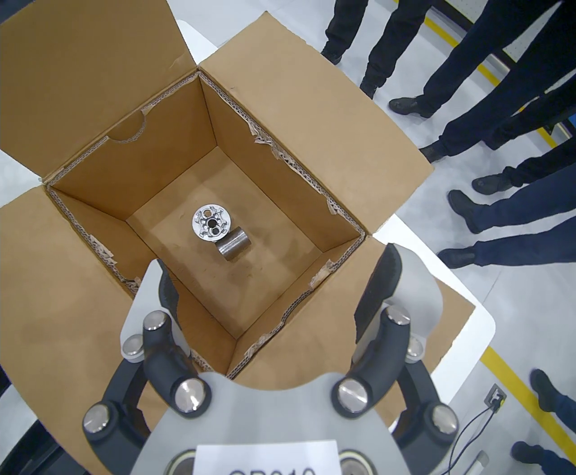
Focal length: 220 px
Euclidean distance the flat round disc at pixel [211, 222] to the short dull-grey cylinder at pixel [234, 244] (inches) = 1.9
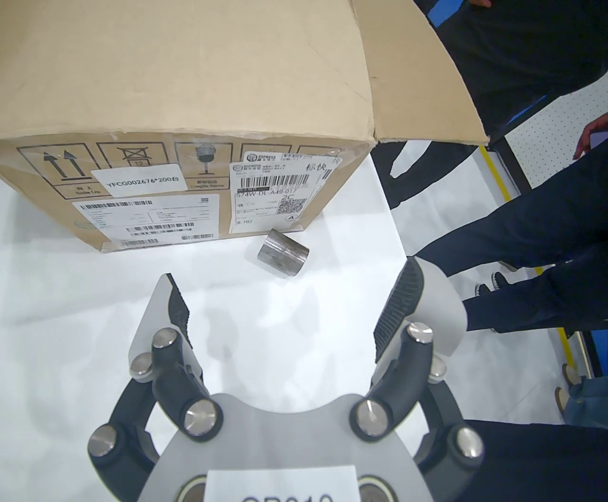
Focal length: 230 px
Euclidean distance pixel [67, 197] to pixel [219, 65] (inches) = 5.0
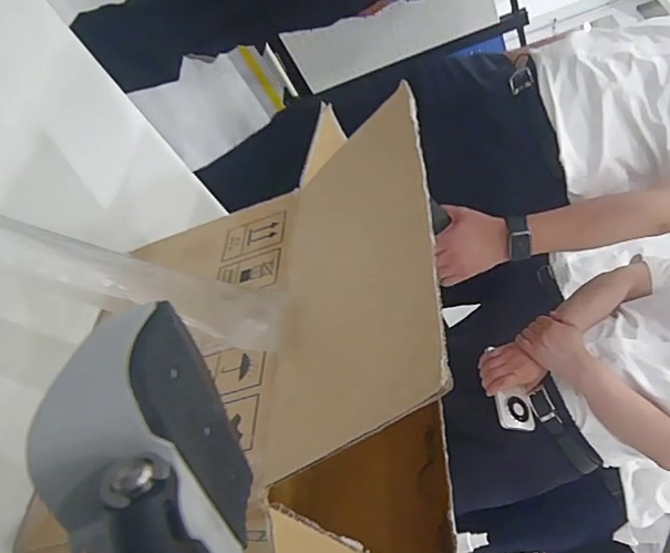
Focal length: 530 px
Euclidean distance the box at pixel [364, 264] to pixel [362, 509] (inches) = 14.3
